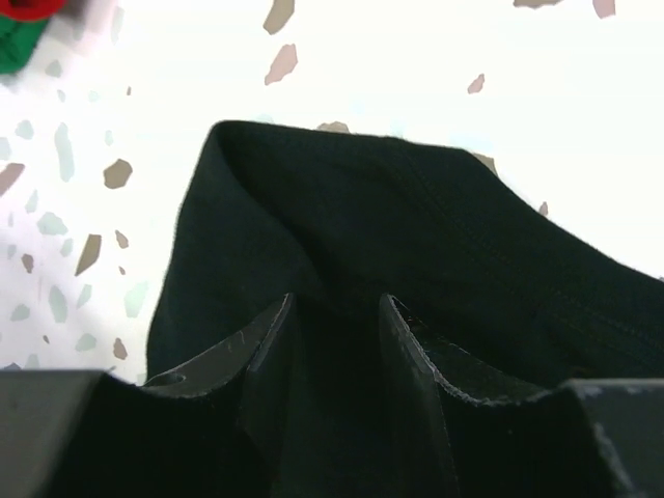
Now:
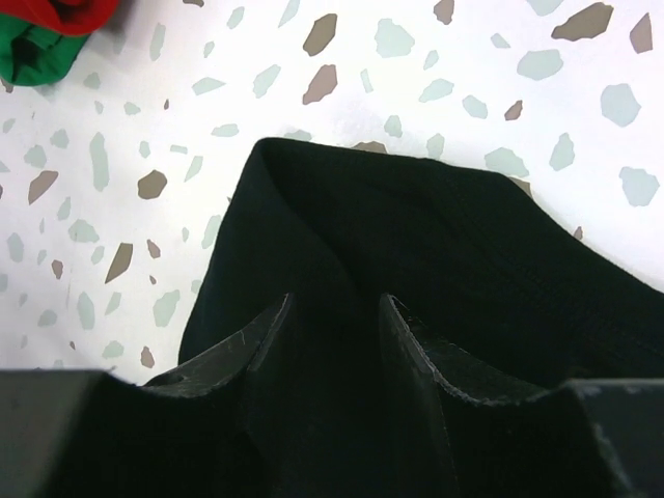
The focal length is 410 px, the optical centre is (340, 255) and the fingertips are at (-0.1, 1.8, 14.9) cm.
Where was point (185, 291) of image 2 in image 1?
[152, 281]
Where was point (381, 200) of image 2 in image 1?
[343, 181]
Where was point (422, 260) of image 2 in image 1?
[386, 242]
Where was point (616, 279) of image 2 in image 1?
[581, 255]
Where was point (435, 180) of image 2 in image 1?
[396, 158]
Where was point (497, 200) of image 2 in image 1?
[460, 177]
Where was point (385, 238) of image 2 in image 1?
[348, 219]
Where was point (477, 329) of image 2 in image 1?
[442, 310]
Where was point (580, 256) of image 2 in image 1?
[545, 233]
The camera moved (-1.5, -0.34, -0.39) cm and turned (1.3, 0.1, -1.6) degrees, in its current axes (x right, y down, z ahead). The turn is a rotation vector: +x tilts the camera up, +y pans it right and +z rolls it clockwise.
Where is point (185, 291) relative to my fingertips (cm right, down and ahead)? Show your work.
Match in image 1: (152, 281)
Lens distortion: small
With the camera's turn undone = (152, 281) rotated by (-1.3, -0.1, 1.6) degrees = (150, 285)
Shift in x = 150 − 185 = -35 px
Pixels from centre = 150 − 340 = -190 px
Depth = (focal length × move right − pixels from centre × move ahead) ÷ shift = (410 × (-1.5) − (-190) × (-0.39)) ÷ (-35) = (-615 − 74.1) ÷ (-35) = -689.1 ÷ (-35) = 19.7 cm
Right of the camera = (x − centre x) × depth ÷ focal length = (185 − 340) × 19.7 ÷ 410 = -7.4 cm
Down from the camera = (y − centre y) × depth ÷ focal length = (291 − 255) × 19.7 ÷ 410 = 1.7 cm
Offset = (right, down, depth) − fingertips = (-7.4, 1.7, 19.7) − (-0.1, 1.8, 14.9) = (-7.3, -0.1, 4.8) cm
Would closing now pinch that exact spot? no
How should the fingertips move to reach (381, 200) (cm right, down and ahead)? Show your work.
Match in image 1: (343, 181)
Lens distortion: small
With the camera's turn undone = (343, 181) rotated by (-1.3, -0.1, 1.6) degrees = (344, 191)
Shift in x = 344 − 381 = -37 px
Pixels from centre = 344 − 340 = 4 px
Depth = (focal length × move right − pixels from centre × move ahead) ÷ shift = (410 × (-1.5) − 4 × (-0.39)) ÷ (-37) = (-615 − (-1.56)) ÷ (-37) = -613.44 ÷ (-37) = 16.6 cm
Right of the camera = (x − centre x) × depth ÷ focal length = (381 − 340) × 16.6 ÷ 410 = 1.7 cm
Down from the camera = (y − centre y) × depth ÷ focal length = (200 − 255) × 16.6 ÷ 410 = -2.2 cm
Offset = (right, down, depth) − fingertips = (1.7, -2.2, 16.6) − (-0.1, 1.8, 14.9) = (1.8, -4.0, 1.7) cm
Would closing now pinch that exact spot? no
